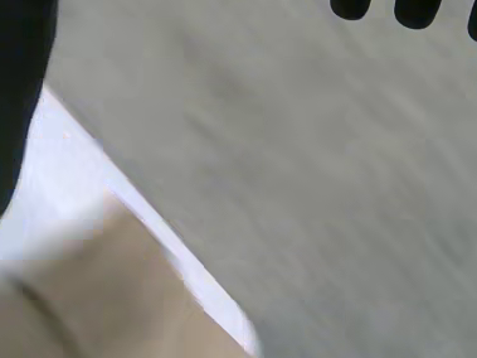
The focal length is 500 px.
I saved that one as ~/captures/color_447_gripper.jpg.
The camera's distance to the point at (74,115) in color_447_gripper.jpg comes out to 593 millimetres.
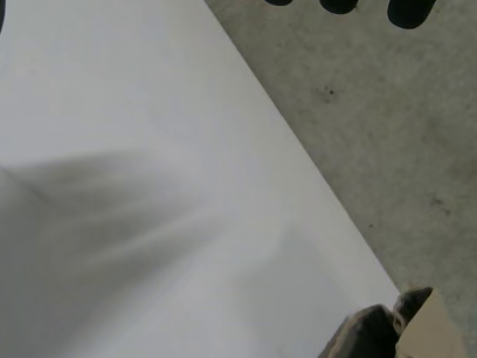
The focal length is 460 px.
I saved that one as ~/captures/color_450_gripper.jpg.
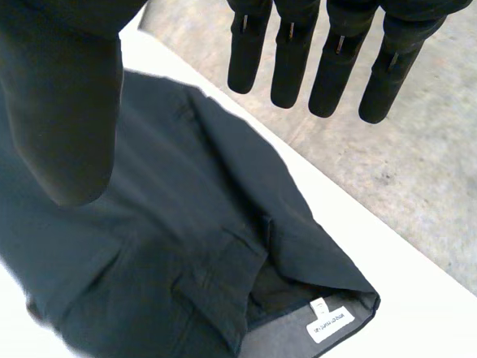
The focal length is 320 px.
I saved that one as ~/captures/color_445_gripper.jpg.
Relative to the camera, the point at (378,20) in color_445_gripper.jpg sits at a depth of 597 millimetres.
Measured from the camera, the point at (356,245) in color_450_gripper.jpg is 627 millimetres away.
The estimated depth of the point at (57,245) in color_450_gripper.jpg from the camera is 223 millimetres.
